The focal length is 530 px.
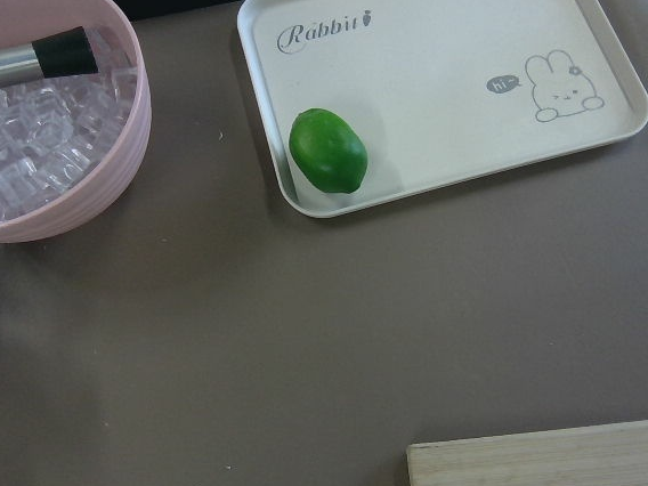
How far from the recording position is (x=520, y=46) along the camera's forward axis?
1.498ft

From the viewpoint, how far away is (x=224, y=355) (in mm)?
384

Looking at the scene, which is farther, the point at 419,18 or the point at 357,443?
the point at 419,18

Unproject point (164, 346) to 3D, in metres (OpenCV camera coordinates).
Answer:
(-0.116, 0.075, 0.388)

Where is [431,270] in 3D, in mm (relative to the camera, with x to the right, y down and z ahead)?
(81, 21, 398)

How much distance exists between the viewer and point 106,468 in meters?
0.363

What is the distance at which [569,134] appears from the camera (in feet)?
1.403

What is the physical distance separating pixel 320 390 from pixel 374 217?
0.138 metres

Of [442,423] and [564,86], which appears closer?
[442,423]

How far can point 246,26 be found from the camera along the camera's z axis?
0.471 metres

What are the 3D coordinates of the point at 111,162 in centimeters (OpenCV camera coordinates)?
(-13.2, -5.0, 33.4)

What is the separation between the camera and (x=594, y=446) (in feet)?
1.115

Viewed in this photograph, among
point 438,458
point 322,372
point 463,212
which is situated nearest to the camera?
point 438,458

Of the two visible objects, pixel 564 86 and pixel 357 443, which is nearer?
pixel 357 443

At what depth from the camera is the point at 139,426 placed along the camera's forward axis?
0.371 metres

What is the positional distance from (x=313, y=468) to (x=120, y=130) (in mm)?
265

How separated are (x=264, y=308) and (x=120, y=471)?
0.147 m

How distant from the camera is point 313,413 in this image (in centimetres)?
36.9

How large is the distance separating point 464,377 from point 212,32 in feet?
1.179

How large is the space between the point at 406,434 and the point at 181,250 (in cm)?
21.5

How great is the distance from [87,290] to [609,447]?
15.17 inches

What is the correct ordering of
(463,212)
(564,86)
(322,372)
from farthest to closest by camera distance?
(564,86)
(463,212)
(322,372)

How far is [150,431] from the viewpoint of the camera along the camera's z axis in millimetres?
370
